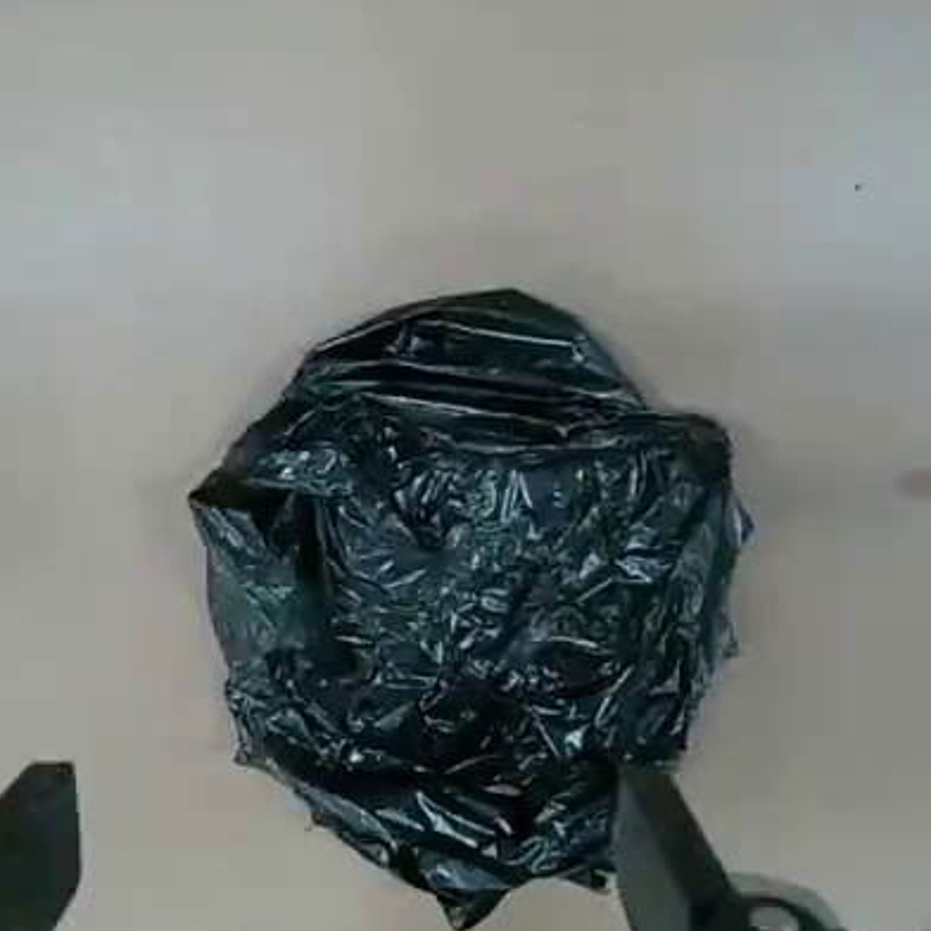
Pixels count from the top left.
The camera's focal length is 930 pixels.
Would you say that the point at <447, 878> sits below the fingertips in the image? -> yes
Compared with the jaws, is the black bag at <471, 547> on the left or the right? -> right
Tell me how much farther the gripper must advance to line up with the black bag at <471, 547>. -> 0.429 meters
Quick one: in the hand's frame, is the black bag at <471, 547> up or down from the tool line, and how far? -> down by 0.044 meters
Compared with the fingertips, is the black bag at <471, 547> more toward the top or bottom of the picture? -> top
